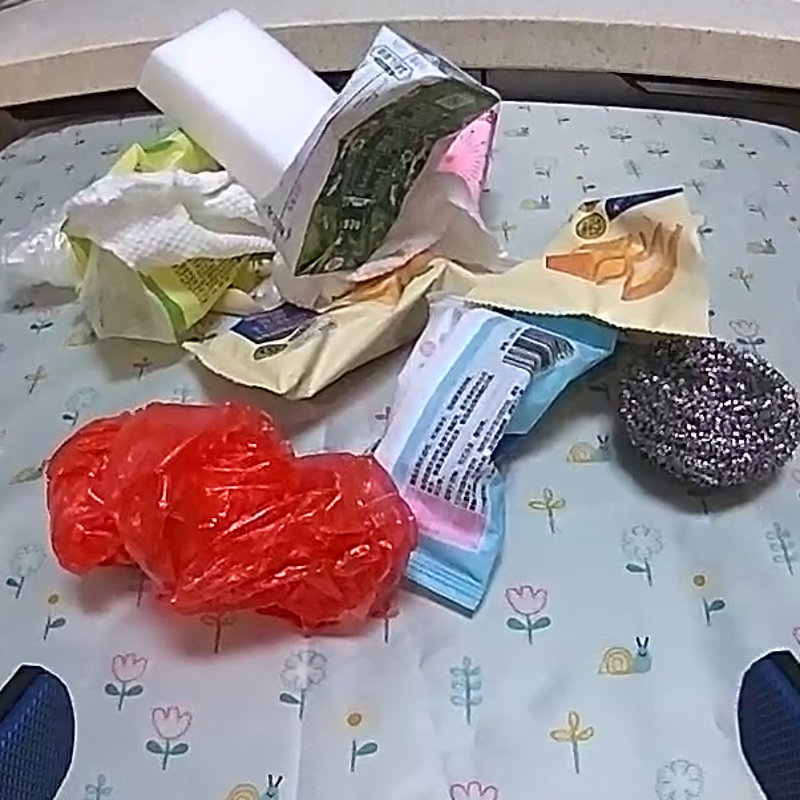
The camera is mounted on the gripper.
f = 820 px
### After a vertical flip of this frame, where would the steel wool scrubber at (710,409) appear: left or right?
right

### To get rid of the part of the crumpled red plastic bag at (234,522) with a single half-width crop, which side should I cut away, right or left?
left

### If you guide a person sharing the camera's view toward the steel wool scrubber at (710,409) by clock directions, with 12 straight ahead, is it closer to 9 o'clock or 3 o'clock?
3 o'clock

